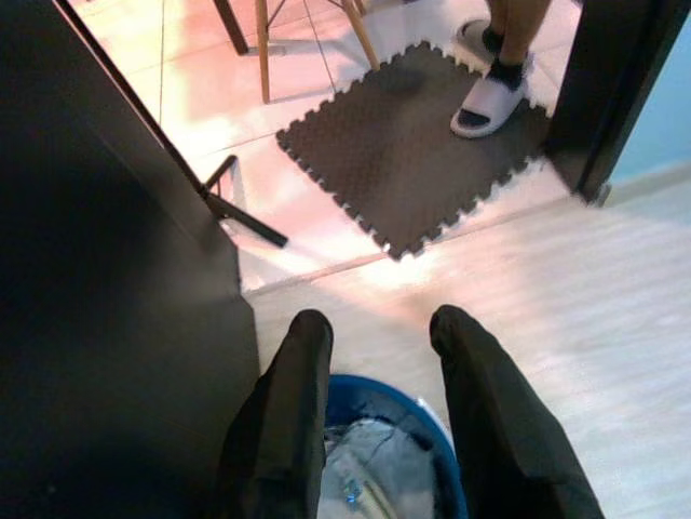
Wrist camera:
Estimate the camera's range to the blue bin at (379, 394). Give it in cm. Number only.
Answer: 55.8
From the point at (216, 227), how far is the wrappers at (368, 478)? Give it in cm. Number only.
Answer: 55.0
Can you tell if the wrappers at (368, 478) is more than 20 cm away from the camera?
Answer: yes
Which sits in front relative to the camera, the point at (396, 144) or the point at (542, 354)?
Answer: point at (542, 354)
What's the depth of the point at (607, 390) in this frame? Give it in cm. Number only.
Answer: 72.1
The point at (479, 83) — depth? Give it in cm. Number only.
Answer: 102.2
